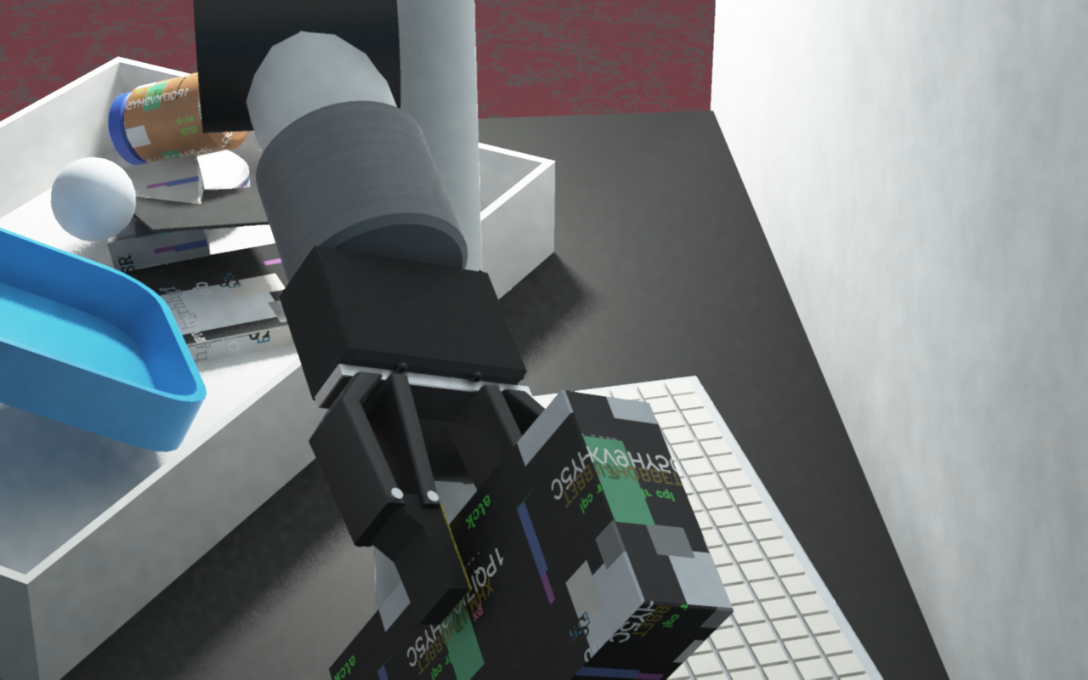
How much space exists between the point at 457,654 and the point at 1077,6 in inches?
16.84

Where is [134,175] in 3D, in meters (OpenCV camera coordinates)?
(-0.301, -0.121, 1.662)

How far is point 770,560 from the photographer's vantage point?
4.351 feet

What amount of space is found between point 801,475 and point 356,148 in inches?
24.69

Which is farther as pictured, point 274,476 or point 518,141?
point 518,141

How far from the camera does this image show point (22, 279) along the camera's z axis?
150.6 cm

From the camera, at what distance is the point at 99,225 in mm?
1564

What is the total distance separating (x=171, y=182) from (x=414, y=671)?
0.907 m

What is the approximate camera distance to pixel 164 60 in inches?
147.66

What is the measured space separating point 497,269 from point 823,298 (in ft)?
0.787

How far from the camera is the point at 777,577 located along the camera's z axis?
1.317 m

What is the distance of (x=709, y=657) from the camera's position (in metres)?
1.246

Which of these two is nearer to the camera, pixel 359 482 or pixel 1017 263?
pixel 359 482

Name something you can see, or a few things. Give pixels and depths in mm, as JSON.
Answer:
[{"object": "ball", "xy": [93, 199], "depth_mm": 1556}, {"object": "box", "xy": [564, 563], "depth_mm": 740}]

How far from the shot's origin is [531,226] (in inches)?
65.07

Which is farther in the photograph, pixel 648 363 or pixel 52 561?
pixel 648 363

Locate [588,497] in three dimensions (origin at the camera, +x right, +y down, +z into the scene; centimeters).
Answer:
(1.5, 5.1, 73.4)

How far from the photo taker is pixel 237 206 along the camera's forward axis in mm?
1624
